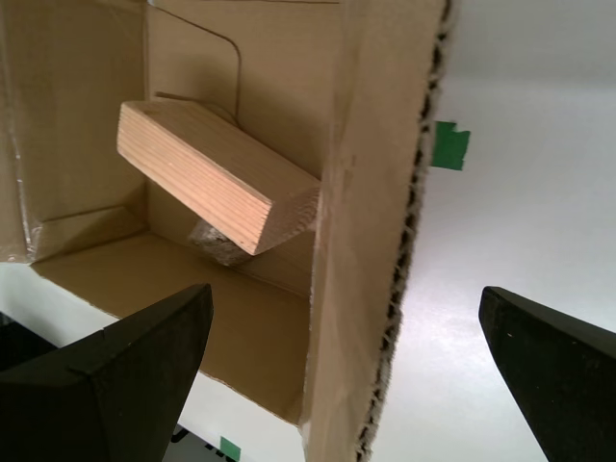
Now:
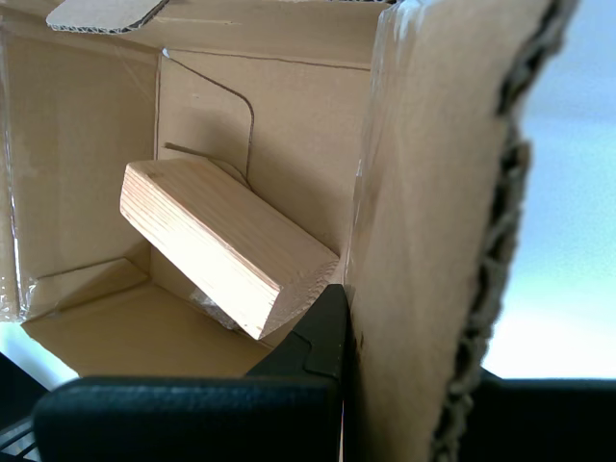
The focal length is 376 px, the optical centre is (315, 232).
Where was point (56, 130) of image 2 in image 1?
[51, 75]
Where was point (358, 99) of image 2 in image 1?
[337, 32]
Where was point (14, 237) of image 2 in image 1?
[18, 180]
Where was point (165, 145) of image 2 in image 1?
[155, 94]
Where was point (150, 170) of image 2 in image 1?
[145, 108]
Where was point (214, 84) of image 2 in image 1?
[200, 29]
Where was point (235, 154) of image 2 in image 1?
[224, 95]
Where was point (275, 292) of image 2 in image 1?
[268, 206]
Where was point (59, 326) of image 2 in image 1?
[67, 265]
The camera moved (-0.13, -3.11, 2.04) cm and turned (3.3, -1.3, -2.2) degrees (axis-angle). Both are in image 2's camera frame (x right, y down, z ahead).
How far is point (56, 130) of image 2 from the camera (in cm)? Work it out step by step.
Match in image 1: (51, 75)
Lens distortion: small
Without the rotation = (51, 75) rotated by (-3.3, 1.3, 2.2) degrees = (75, 93)
Shift in y = 93 - 130 = -37 px
Pixels from centre = 93 - 232 = -139 px
Depth = (focal length * move down - pixels from centre * move ahead) / shift = (376 * (-3.11) - (-139) * 2.04) / (-37) = (-1169.36 - (-283.56)) / (-37) = -885.8 / (-37) = 23.9 cm
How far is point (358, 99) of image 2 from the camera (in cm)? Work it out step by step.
Match in image 1: (337, 32)
Lens distortion: small
Without the rotation = (337, 32) rotated by (-3.3, 1.3, 2.2) degrees = (352, 60)
Shift in y = 60 - 99 = -39 px
Pixels from centre = 60 - 232 = -172 px
Depth = (focal length * move down - pixels from centre * move ahead) / shift = (376 * (-3.11) - (-172) * 2.04) / (-39) = (-1169.36 - (-350.88)) / (-39) = -818.48 / (-39) = 21.0 cm
